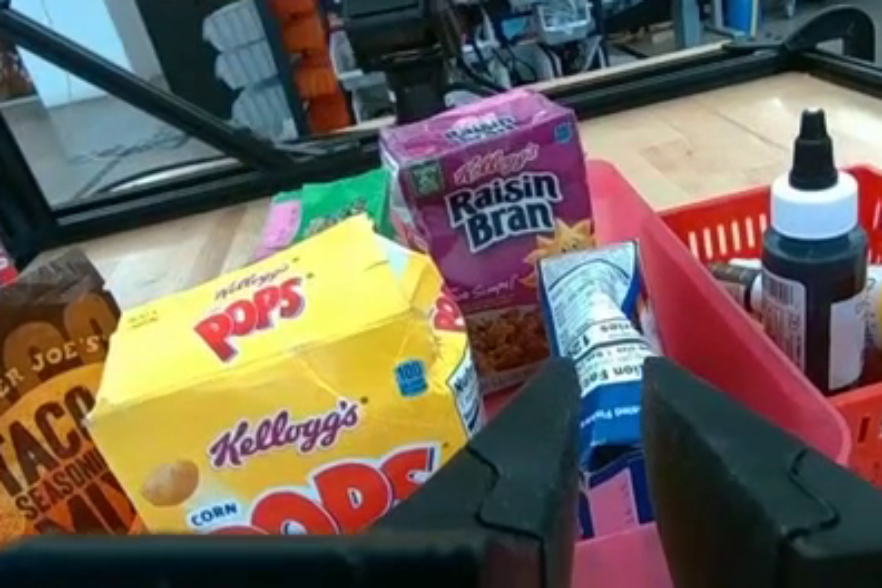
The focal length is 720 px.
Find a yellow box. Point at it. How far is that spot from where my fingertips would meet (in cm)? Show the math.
Where the fingertips would meet: pixel (603, 383), depth: about 10.9 cm
Yellow box: pixel (292, 402), depth: about 13.6 cm
Forward = object depth - fingertip depth = 13.6 - 10.9 = 2.7 cm
Right of the fingertips: about -5.6 cm
Down from the fingertips: about 0.8 cm
Straight-line distance = sqrt(forward^2 + right^2 + down^2) = sqrt(2.7^2 + (-5.6)^2 + 0.8^2) = 6.3 cm
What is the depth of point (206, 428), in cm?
13.4
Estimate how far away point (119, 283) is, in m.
0.526
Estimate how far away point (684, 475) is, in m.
0.083
